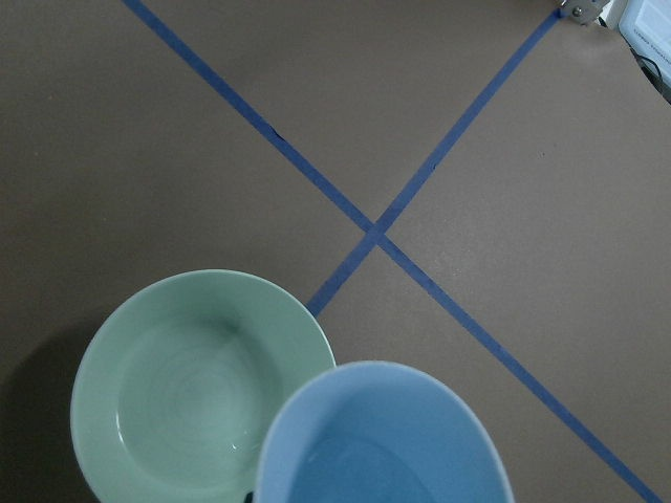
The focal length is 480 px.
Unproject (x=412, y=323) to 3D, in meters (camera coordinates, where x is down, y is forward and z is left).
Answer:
(0.049, 0.324, -0.051)

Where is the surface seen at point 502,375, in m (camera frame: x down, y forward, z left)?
(0.088, 0.338, -0.117)

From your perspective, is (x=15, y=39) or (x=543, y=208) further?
(x=543, y=208)

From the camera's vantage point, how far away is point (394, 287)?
1.074ft

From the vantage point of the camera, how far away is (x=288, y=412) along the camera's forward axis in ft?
0.457

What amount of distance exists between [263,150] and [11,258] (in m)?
0.158

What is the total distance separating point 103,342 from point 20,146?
132mm

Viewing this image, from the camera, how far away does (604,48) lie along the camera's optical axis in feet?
1.708

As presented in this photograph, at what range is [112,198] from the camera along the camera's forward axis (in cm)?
27.6

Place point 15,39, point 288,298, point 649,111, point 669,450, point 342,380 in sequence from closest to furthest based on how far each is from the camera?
point 342,380
point 288,298
point 15,39
point 669,450
point 649,111

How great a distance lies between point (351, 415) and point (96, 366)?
12.6 centimetres

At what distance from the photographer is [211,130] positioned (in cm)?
31.4

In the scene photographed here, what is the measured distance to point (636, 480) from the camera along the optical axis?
0.354 m

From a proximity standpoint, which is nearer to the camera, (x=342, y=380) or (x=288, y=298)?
(x=342, y=380)

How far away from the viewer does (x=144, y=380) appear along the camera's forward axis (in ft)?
0.808

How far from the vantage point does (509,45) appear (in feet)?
1.506

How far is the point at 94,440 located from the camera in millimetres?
213

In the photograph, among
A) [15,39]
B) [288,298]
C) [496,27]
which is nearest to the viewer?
[288,298]

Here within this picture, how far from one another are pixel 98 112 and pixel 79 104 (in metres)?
0.011

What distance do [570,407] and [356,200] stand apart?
0.216 meters

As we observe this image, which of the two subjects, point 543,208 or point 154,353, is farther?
point 543,208

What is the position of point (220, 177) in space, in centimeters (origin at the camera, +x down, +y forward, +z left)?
(-4.6, 30.6, 7.3)

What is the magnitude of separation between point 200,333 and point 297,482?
5.02 inches
